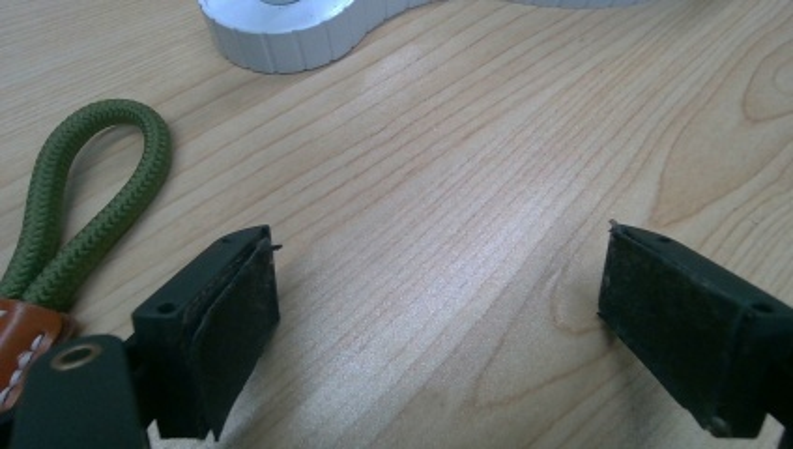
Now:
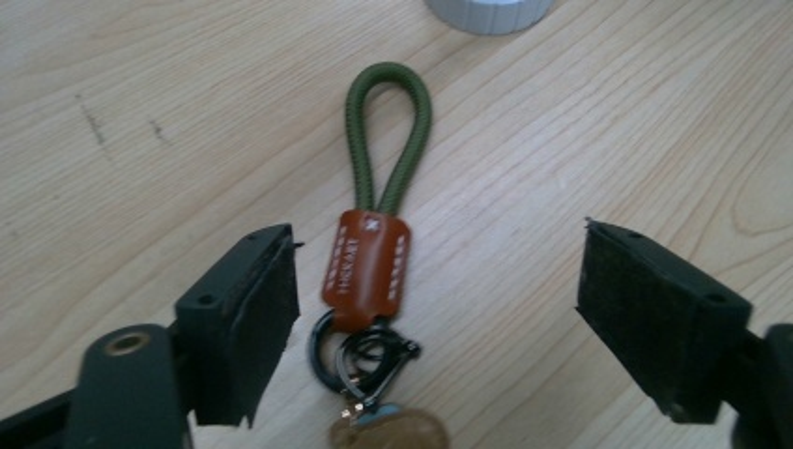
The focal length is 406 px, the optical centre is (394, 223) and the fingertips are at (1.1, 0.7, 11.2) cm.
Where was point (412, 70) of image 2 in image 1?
[154, 110]
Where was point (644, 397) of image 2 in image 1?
out of view
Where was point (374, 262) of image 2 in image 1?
out of view
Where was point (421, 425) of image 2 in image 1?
out of view
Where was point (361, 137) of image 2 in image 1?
[50, 192]
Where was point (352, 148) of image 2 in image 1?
[28, 206]
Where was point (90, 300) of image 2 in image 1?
out of view
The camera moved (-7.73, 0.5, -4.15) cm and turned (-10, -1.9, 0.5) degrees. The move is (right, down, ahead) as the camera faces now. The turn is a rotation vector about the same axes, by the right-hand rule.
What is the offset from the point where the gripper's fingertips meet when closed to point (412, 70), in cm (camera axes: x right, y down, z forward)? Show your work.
Same point in image 1: (154, 110)
Lens distortion: small
Without the rotation = (154, 110) rotated by (10, 1.9, -0.5) degrees = (155, 34)
Disparity in x = 155 - 412 = -257 px
Pixels from centre = 155 - 394 = -239 px
Depth = (focal length * move right - pixels from centre * move ahead) / disparity = (406 * (-7.73) - (-239) * (-4.15)) / (-257) = (-3138.38 - 991.85) / (-257) = -4130.23 / (-257) = 16.1 cm
Right of the camera = (x - centre x) * depth / focal length = (412 - 394) * 16.1 / 406 = 0.7 cm
Down from the camera = (y - centre y) * depth / focal length = (70 - 223) * 16.1 / 406 = -6.1 cm
Offset = (right, down, depth) - fingertips = (0.7, -6.1, 16.1) - (1.1, 0.7, 11.2) = (-0.4, -6.8, 4.9) cm
Would closing now pinch that exact spot? no
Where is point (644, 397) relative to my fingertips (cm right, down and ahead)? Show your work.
Same point in image 1: out of view, so can't triangulate
Depth: about 12.3 cm
Right of the camera = (x - centre x) * depth / focal length = (644 - 394) * 12.3 / 406 = 7.6 cm
Down from the camera = (y - centre y) * depth / focal length = (397 - 223) * 12.3 / 406 = 5.3 cm
Offset = (right, down, depth) - fingertips = (7.6, 5.3, 12.3) - (1.1, 0.7, 11.2) = (6.5, 4.6, 1.1) cm
Would closing now pinch that exact spot? no
